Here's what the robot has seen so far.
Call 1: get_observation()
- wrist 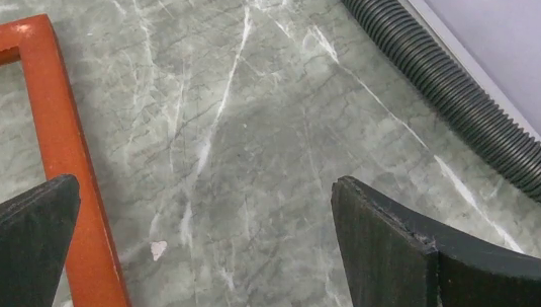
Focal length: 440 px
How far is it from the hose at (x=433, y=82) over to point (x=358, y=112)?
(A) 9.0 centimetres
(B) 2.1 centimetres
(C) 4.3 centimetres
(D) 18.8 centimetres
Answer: C
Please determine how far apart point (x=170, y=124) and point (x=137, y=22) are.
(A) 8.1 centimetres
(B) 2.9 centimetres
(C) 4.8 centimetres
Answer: A
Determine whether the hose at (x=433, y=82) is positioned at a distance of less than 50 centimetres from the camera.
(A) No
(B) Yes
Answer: B
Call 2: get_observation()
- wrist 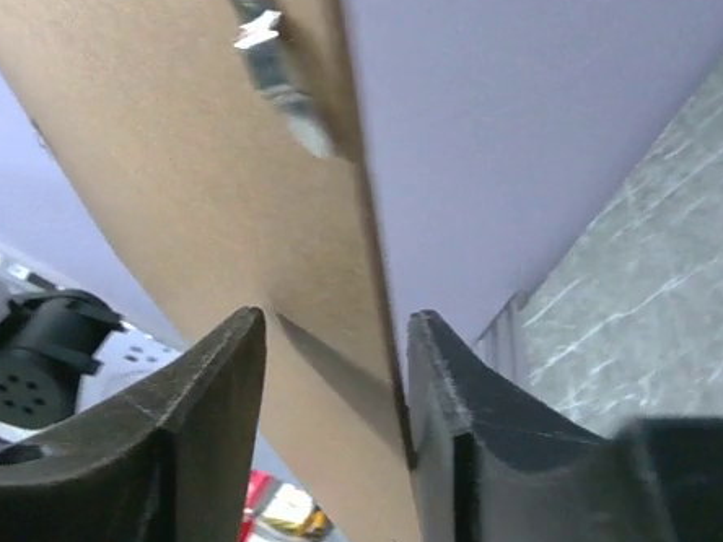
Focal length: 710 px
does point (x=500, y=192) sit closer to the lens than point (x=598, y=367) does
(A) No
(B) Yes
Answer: A
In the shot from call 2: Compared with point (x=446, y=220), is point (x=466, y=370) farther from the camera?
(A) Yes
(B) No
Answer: B
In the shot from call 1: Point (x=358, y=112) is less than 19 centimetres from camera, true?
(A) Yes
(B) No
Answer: B
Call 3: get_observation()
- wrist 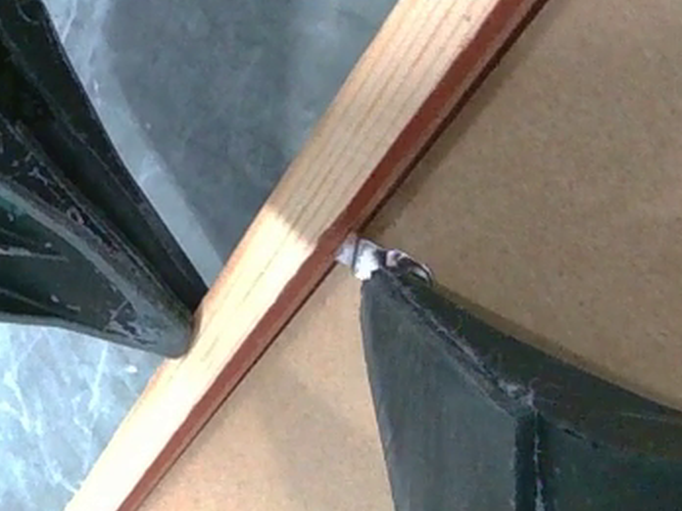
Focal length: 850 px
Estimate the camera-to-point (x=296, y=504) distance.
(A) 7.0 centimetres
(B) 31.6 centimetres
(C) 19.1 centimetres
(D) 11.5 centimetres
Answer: C
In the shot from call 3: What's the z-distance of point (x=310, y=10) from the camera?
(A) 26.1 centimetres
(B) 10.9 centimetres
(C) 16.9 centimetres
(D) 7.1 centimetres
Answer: C
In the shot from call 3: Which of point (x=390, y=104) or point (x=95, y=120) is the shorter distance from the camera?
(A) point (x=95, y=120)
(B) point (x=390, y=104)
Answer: B
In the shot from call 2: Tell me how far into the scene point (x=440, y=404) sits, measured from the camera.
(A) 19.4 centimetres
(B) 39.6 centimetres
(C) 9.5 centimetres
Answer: C
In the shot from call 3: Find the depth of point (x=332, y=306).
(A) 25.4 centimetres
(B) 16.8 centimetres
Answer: B
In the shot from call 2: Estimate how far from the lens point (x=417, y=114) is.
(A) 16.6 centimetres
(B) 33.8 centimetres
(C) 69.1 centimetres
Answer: C
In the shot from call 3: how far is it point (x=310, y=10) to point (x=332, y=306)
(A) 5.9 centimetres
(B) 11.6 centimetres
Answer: A
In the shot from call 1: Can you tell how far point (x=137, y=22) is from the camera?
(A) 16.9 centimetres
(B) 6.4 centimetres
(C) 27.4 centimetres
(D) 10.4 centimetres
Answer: C
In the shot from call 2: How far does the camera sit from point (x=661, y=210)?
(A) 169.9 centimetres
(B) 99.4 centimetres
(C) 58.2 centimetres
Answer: C
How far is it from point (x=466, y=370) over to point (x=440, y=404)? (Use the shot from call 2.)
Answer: 1.0 centimetres
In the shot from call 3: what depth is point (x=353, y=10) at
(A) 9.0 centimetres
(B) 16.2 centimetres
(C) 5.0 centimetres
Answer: B
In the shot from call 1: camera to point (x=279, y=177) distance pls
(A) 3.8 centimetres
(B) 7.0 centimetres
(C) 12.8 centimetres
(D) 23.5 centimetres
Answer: D
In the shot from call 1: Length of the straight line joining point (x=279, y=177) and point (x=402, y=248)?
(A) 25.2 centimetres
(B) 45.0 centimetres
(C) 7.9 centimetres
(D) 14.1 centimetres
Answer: D
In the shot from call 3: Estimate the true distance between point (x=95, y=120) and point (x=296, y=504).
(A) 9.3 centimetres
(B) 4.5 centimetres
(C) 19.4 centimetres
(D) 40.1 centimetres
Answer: A
